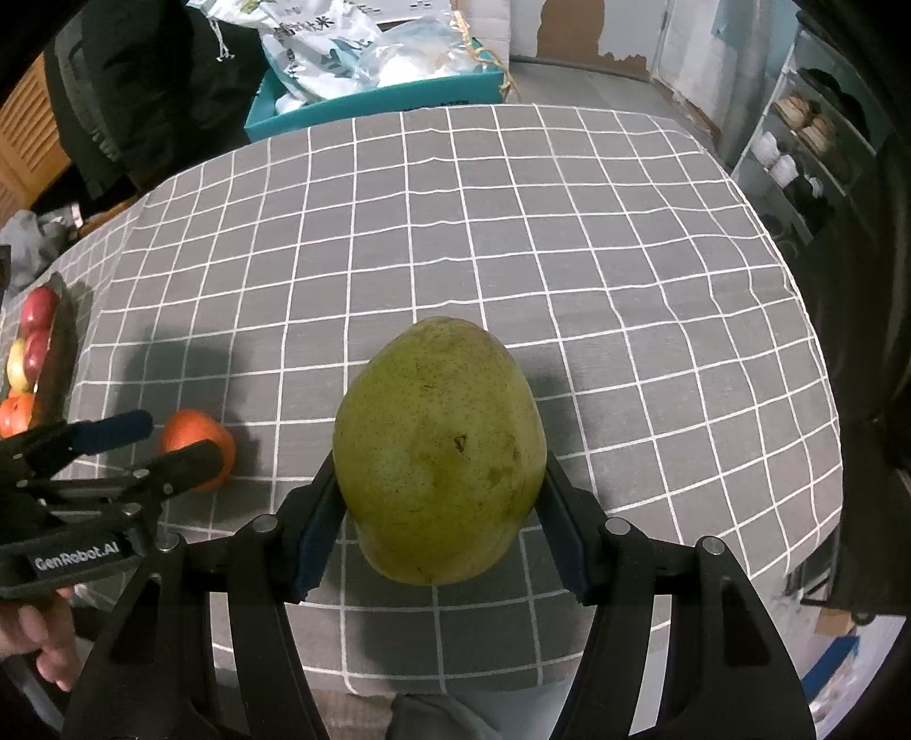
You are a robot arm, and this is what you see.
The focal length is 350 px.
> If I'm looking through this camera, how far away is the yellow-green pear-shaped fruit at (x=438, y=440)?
0.08 meters
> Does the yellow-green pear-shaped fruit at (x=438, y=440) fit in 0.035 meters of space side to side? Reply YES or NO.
NO
